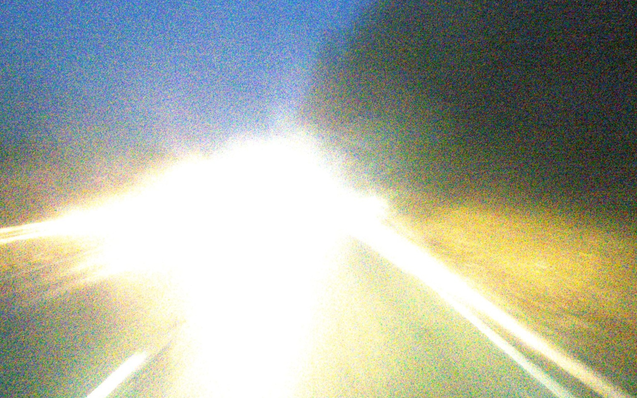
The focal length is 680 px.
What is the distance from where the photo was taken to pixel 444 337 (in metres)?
7.09

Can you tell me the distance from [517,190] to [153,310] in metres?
11.6

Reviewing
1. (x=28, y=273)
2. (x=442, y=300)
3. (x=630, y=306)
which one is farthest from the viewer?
(x=28, y=273)

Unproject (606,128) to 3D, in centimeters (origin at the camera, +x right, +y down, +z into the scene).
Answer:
(686, -160, 1591)

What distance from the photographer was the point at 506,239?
44.9ft

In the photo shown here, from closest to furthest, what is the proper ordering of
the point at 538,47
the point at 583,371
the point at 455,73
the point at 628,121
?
the point at 583,371
the point at 628,121
the point at 538,47
the point at 455,73

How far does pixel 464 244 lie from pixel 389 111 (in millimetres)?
32878

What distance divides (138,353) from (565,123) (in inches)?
586

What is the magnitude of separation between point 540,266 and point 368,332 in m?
4.40

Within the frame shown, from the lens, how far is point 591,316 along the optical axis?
7463mm

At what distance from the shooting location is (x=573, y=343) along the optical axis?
6.21 m

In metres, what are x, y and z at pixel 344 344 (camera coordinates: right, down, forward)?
(0.26, 1.37, 6.72)

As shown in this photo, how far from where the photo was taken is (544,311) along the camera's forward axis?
7.75m

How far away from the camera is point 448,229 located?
19005mm

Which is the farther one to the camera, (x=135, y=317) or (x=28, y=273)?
(x=28, y=273)

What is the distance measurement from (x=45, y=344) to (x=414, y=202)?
2589cm

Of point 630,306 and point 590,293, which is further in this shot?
point 590,293

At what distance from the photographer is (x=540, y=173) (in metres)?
17.8

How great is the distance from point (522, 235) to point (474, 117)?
17.5m

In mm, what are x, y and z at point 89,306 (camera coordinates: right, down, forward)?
(-2929, 1305, 8749)

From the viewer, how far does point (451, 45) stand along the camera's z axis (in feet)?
92.9

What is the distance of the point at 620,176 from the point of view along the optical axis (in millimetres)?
11924

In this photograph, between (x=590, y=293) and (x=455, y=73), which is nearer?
(x=590, y=293)
